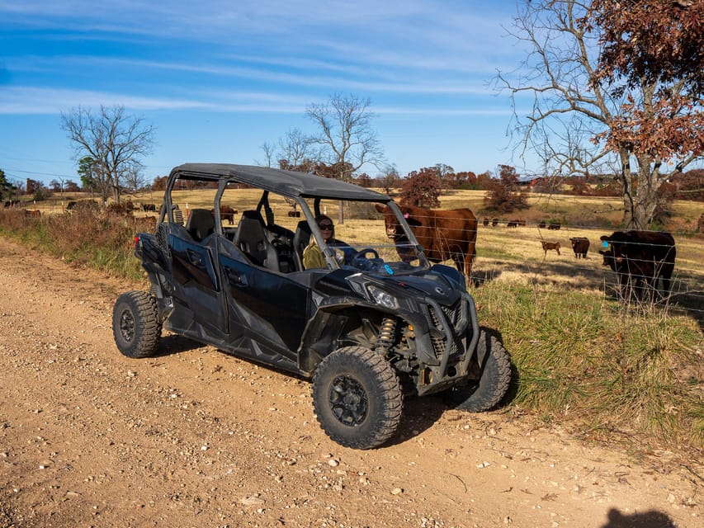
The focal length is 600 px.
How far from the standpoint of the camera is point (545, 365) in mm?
6156

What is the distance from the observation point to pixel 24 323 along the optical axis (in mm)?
8477

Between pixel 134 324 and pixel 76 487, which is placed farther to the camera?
pixel 134 324

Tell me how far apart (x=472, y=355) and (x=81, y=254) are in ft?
39.4

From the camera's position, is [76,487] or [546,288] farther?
[546,288]

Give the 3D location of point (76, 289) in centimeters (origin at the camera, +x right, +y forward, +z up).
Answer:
(-509, 1108, -48)

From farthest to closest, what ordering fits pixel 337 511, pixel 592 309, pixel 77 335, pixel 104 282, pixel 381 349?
pixel 104 282 → pixel 77 335 → pixel 592 309 → pixel 381 349 → pixel 337 511

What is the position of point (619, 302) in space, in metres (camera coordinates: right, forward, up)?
(2.98, 6.69, -0.43)

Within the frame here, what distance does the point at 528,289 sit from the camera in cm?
826

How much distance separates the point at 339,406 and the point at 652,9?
4.55 metres

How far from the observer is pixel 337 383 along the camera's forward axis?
4898 mm

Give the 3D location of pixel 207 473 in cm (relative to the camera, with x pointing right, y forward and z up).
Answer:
(-103, 429, -149)

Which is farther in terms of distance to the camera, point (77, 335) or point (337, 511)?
point (77, 335)

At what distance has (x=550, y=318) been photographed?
261 inches

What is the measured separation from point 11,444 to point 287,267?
9.15 feet

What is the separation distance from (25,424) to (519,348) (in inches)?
186

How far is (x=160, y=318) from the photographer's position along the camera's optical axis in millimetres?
6863

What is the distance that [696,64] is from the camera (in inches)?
244

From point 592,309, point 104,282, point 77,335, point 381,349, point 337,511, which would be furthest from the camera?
point 104,282

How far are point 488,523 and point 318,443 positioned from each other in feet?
5.27

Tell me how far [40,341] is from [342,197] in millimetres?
4542

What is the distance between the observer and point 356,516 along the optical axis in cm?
382

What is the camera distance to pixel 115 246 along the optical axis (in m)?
14.1
